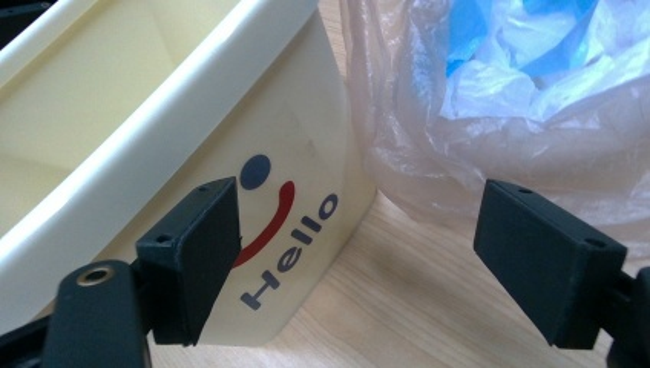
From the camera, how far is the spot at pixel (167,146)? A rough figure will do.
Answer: Around 9 cm
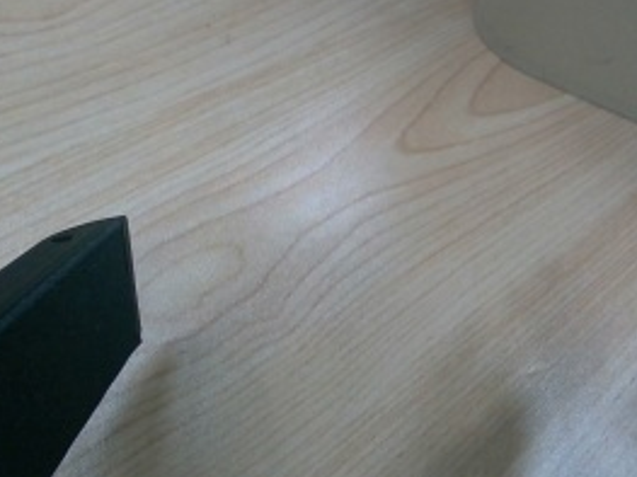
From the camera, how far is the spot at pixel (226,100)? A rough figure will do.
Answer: Around 14 cm
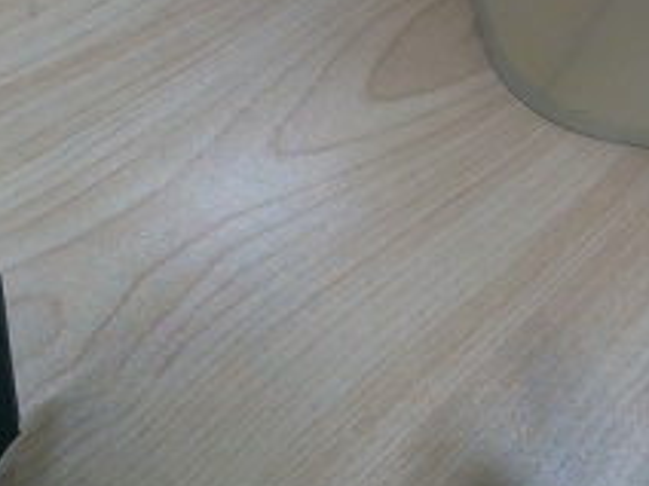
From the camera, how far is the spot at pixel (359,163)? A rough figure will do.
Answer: Around 14 cm
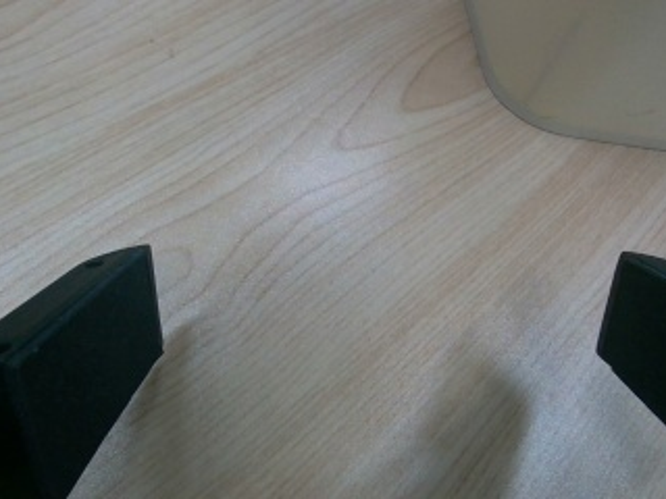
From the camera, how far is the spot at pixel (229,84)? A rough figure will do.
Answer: Around 14 cm
